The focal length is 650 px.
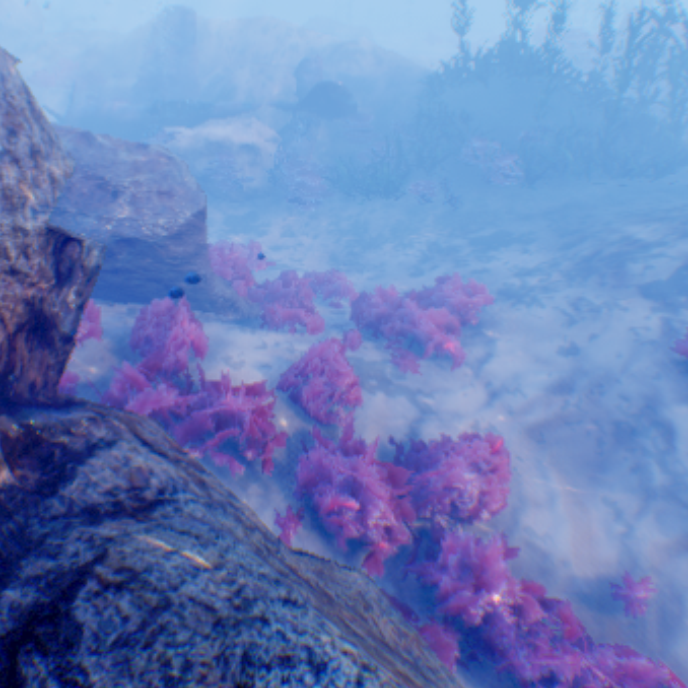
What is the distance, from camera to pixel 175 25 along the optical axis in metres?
24.6

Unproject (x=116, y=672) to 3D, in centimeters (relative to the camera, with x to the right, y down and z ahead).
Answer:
(-86, 120, 262)

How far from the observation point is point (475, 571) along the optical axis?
23.3ft

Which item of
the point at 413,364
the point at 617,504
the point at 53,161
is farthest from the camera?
the point at 413,364

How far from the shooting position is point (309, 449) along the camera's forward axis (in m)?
7.39

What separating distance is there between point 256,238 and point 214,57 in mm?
12347

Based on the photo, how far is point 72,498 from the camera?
13.1ft

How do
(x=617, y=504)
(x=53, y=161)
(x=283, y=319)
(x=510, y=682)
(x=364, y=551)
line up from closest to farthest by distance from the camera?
(x=53, y=161) → (x=510, y=682) → (x=364, y=551) → (x=617, y=504) → (x=283, y=319)

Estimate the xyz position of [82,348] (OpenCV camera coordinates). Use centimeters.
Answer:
(-342, 2, 834)

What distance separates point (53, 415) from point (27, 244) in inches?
50.4

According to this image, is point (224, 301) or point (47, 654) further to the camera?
point (224, 301)

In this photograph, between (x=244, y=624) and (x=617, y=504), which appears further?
(x=617, y=504)

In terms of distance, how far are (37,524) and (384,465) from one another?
15.3ft

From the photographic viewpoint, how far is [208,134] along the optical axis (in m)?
19.3

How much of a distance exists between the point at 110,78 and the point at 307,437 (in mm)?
23383

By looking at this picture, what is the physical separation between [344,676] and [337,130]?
2115 cm

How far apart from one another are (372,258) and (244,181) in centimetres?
546

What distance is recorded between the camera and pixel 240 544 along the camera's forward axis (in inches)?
142

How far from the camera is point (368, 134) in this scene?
21.8 m

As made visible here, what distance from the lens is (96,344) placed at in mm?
8482

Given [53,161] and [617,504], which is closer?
[53,161]

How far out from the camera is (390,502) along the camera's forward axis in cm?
739

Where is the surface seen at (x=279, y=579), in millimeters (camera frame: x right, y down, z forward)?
(-314, 1040, 3189)
